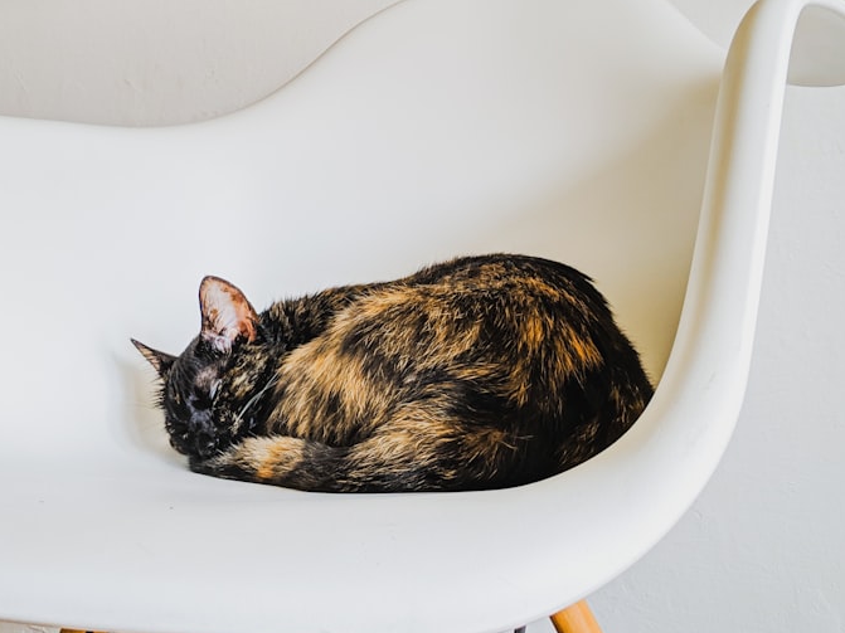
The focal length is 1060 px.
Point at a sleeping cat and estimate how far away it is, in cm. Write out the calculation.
Position in the image: (406, 379)
Opposite edges: (160, 398), (640, 364)
Size in pixels = sqrt((640 - 160)**2 + (398 - 364)**2) = 481 px
True size ~ 27.9 cm
Distance = focal length * true size / size in pixels = 1060 * 27.9 / 481 = 61.5 cm
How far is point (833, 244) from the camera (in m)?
0.809
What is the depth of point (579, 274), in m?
0.634
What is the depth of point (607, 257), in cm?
63.6
